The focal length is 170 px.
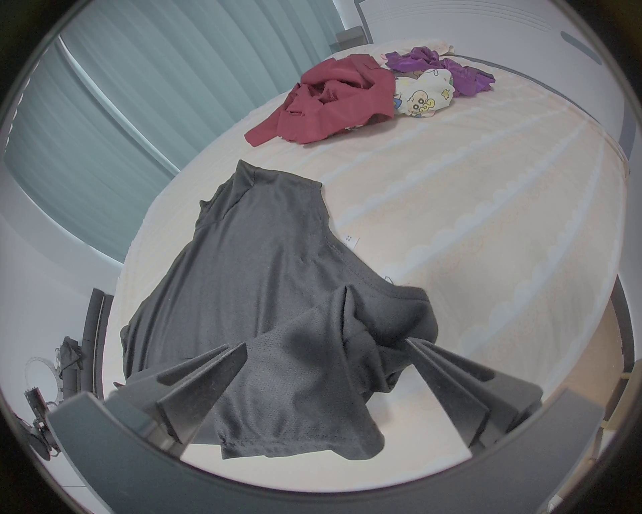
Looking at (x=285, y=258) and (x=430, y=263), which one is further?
(x=285, y=258)

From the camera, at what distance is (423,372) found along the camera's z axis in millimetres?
69

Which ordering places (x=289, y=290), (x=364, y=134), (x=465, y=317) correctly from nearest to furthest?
(x=465, y=317)
(x=289, y=290)
(x=364, y=134)

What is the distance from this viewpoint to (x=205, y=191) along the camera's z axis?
40.2 cm

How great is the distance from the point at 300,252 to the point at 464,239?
15.5 cm

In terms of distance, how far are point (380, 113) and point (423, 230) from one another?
176 millimetres

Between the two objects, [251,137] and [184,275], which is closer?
[184,275]

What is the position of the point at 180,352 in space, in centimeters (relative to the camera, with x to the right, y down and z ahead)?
(-19.2, 13.1, 17.8)

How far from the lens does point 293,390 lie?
4.27 inches

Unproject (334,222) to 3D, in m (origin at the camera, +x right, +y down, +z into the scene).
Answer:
(0.015, -0.038, 0.183)

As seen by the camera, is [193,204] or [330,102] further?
[193,204]

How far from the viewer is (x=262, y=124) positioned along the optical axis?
346mm

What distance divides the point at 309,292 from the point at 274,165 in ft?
0.853

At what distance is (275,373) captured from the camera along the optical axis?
119mm

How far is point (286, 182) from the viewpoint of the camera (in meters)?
0.234

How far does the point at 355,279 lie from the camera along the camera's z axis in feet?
0.468

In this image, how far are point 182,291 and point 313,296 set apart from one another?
237 millimetres

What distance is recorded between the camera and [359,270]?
0.473ft

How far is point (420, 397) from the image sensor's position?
8.8 centimetres

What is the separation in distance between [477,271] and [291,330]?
0.155m

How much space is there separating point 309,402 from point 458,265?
15.4cm

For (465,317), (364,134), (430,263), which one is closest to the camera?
(465,317)

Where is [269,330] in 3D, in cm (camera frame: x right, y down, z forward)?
(-4.7, 6.6, 14.7)
